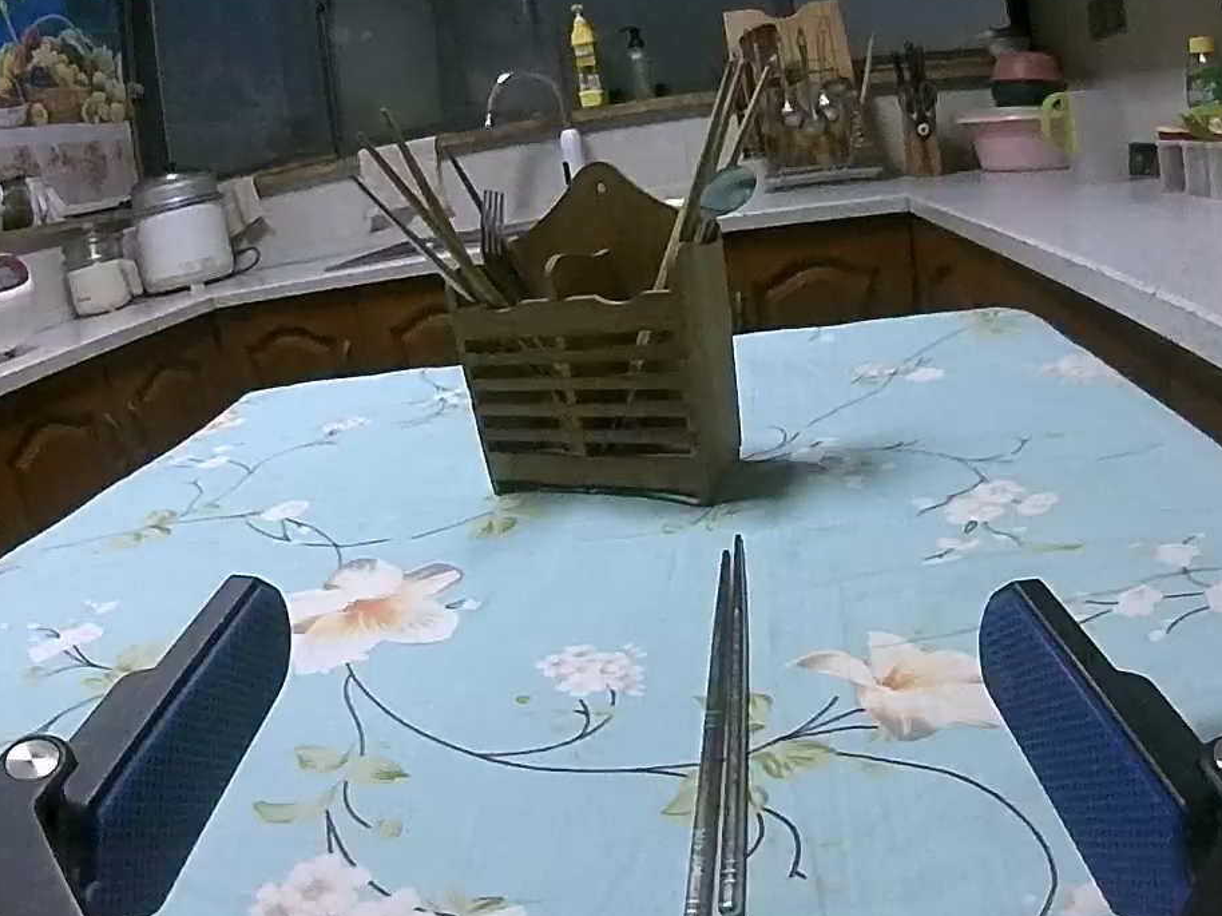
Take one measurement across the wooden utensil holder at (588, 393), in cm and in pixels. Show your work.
Actual span: about 15.6 cm
Edge pixels: (476, 423), (733, 362)
Span in the image = sqrt((733 - 476)^2 + (423 - 362)^2) = 264 px
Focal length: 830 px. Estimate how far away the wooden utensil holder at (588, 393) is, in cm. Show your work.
Depth = focal length * actual span / span in the image = 830 * 15.6 / 264 = 49.0 cm
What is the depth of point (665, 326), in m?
0.418
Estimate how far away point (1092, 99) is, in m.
1.168
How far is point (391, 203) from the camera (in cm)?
206.4
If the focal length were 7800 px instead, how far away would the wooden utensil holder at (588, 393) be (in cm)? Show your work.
Depth = focal length * actual span / span in the image = 7800 * 15.6 / 264 = 460.9 cm
